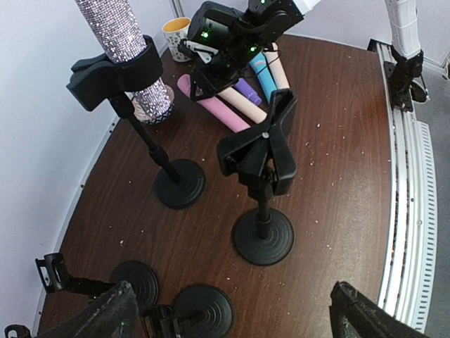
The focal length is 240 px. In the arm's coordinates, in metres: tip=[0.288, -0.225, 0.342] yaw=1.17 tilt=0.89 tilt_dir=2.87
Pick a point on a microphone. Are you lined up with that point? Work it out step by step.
Microphone: pixel (111, 20)
Where the gripper would land if lowered vertically: (261, 287)
Offset right in the picture ≈ -0.096 m
Offset up in the picture ≈ 0.185 m
Picture right, in the arm's axes = (cos(yaw), sin(yaw)) = (cos(1.17), sin(1.17)) = (0.390, 0.921)
Picture up, in the arm's axes = (-sin(yaw), cos(yaw)) = (-0.921, 0.390)
Move = offset right * picture right + offset up * picture up = -0.096 * (0.390, 0.921) + 0.185 * (-0.921, 0.390) = (-0.208, -0.016) m
Goal = tip + move = (0.288, -0.225) + (-0.208, -0.016) = (0.080, -0.241) m
Length of the move = sqrt((-0.208)^2 + (-0.016)^2) = 0.209 m
Lined up (within 0.02 m)? 0.209 >= 0.02, so no
